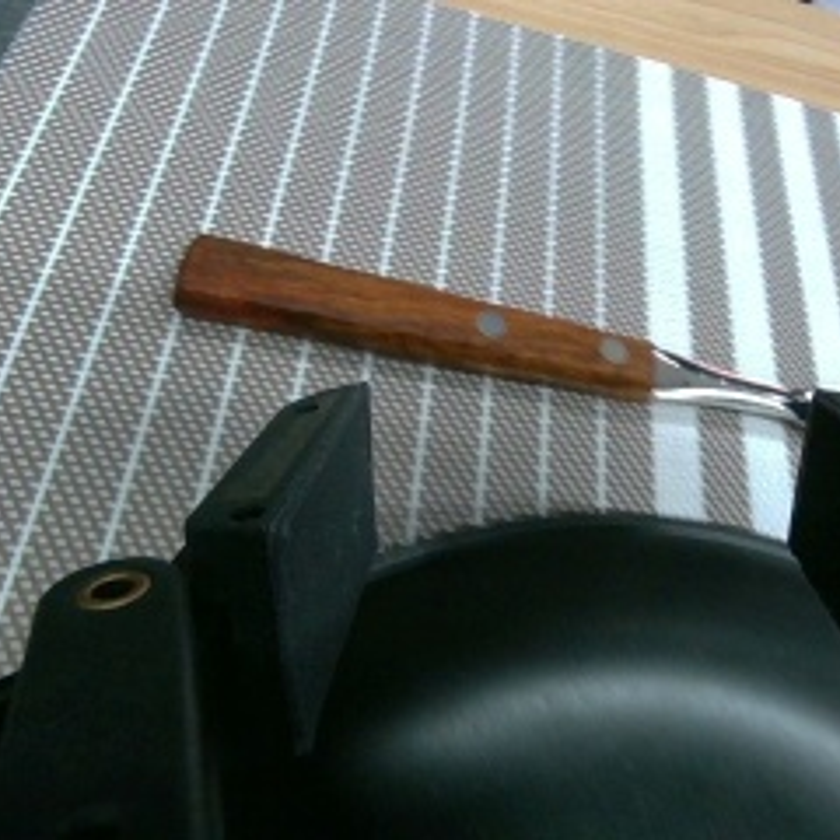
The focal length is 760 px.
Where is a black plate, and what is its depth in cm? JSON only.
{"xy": [603, 684], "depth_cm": 10.5}
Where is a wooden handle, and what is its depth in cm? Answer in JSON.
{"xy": [253, 288], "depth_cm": 15.1}
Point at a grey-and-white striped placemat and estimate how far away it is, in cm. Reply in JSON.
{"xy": [411, 141], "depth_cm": 19.1}
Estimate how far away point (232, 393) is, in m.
0.15
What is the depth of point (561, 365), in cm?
16.3
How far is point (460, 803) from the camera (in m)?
0.10
